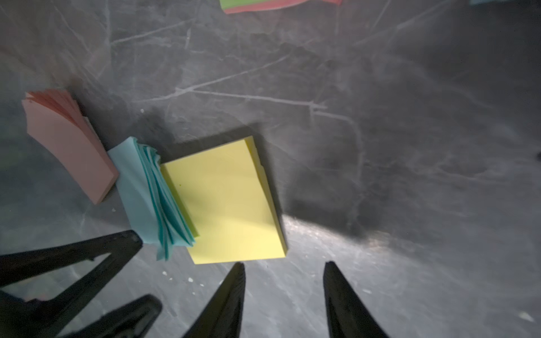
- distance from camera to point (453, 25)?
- About 8.2 cm.
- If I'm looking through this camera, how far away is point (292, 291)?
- About 13.2 cm.
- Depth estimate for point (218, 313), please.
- About 6.4 cm.
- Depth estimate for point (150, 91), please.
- About 13.2 cm.
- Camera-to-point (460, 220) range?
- About 9.6 cm.
